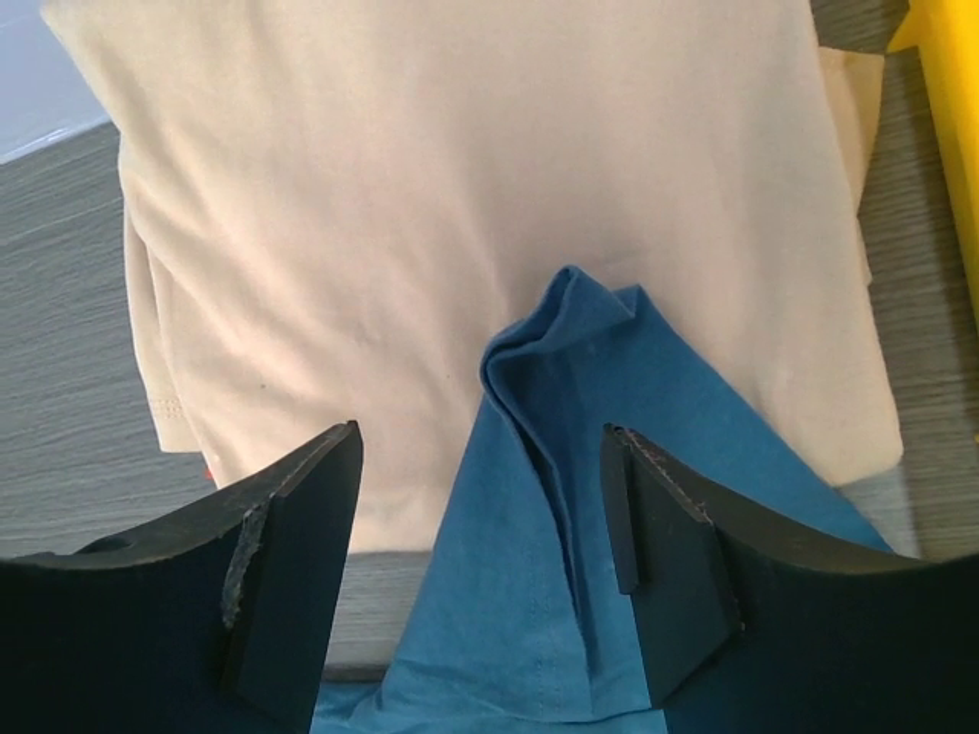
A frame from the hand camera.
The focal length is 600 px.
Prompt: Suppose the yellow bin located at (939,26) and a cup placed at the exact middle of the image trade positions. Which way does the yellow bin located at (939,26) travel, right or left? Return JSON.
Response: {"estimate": "left"}

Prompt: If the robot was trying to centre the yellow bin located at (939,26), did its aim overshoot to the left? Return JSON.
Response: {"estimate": "yes"}

